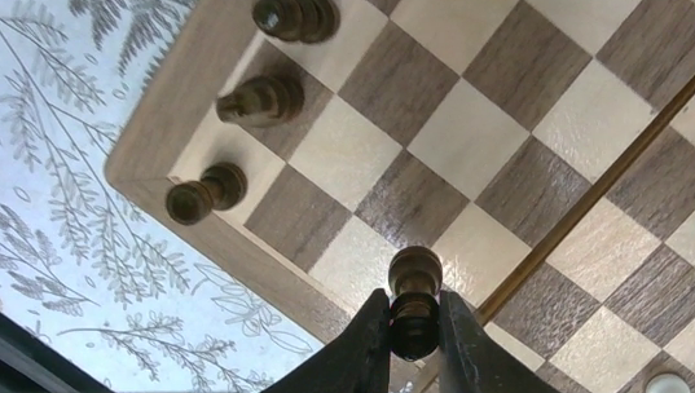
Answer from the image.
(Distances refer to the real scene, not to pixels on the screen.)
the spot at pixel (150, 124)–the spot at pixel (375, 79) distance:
0.084 m
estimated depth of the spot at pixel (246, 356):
0.259 m
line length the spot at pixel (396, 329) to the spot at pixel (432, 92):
0.089 m
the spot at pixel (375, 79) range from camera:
0.191 m
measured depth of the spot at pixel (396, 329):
0.131 m
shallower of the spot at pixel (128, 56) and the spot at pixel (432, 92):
the spot at pixel (432, 92)
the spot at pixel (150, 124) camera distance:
0.214 m
